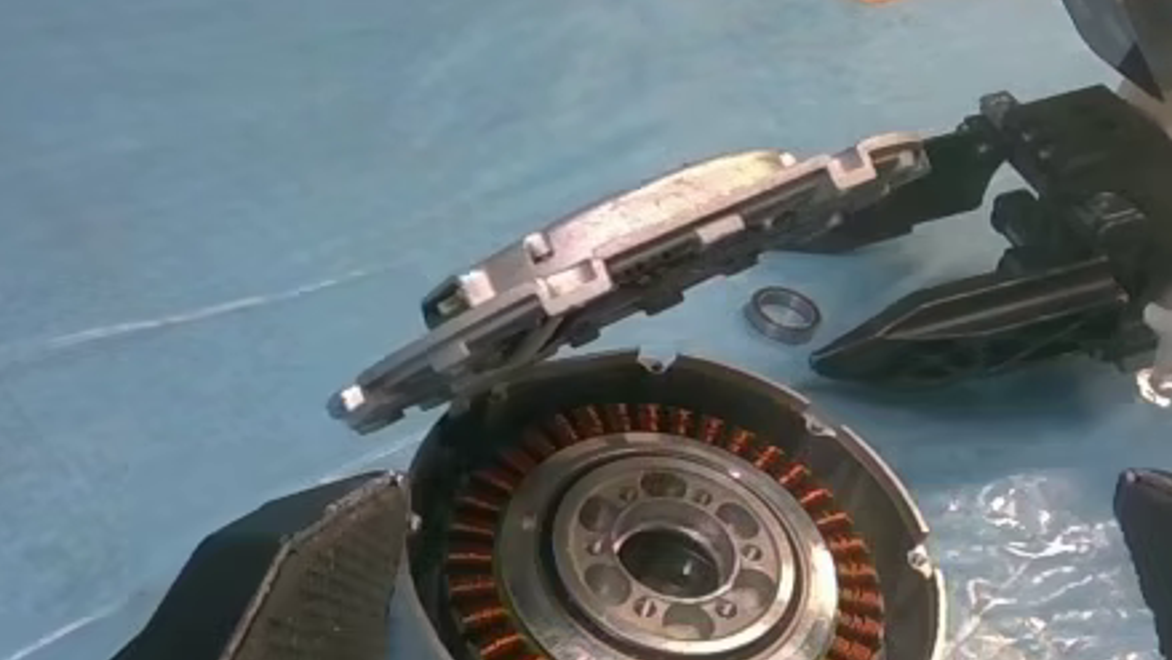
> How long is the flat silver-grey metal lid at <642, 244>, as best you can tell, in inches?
3.7 inches
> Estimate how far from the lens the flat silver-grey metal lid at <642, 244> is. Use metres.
0.141 metres
